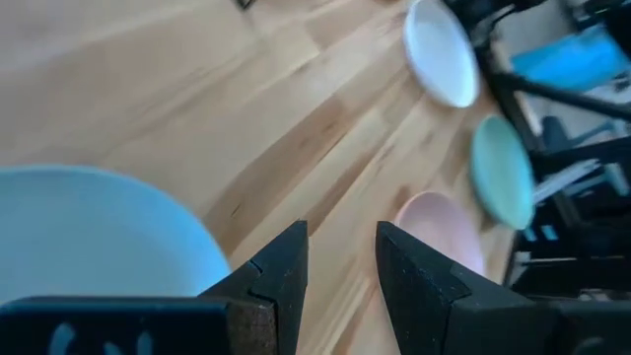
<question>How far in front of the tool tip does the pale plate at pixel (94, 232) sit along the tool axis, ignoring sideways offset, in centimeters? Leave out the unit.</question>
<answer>7.9</answer>
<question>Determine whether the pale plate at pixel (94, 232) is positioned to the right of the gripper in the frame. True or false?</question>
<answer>false</answer>
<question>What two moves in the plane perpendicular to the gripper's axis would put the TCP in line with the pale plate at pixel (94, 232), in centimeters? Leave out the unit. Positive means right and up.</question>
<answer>[-15.1, -4.3]</answer>
